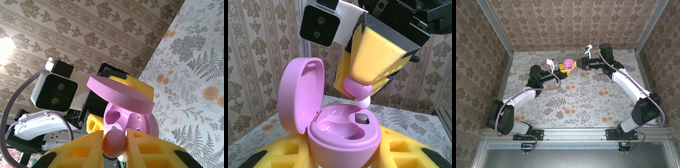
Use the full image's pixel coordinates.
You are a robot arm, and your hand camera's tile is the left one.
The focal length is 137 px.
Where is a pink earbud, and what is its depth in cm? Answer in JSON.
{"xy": [115, 143], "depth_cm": 8.0}
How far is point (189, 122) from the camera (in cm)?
38.8
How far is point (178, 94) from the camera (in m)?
0.46
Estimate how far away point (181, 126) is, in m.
0.41
